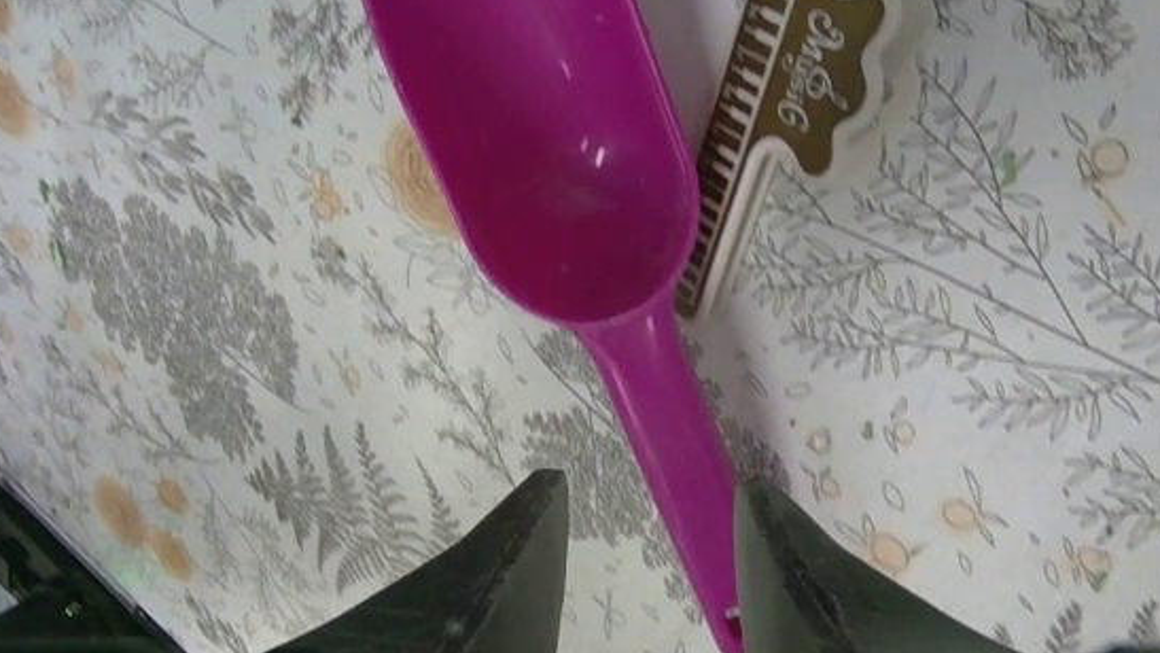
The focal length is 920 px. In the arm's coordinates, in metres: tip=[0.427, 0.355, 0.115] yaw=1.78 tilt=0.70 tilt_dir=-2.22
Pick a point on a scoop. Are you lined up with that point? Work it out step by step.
Scoop: at (539, 98)
Spot straight below the gripper: (855, 314)
Error right in the picture ≈ -0.069 m
Error up in the picture ≈ 0.054 m
Picture right, in the arm's axes = (cos(yaw), sin(yaw)) = (cos(1.78), sin(1.78)) = (-0.208, 0.978)
Picture up, in the arm's axes = (-sin(yaw), cos(yaw)) = (-0.978, -0.208)
Move = error right × picture right + error up × picture up = -0.069 × (-0.208, 0.978) + 0.054 × (-0.978, -0.208) = (-0.038, -0.079) m
Target = tip + move = (0.427, 0.355) + (-0.038, -0.079) = (0.389, 0.276) m
Distance to move = √((-0.038)² + (-0.079)²) = 0.088 m
Lined up (within 0.02 m)? 0.088 ≥ 0.02, so no
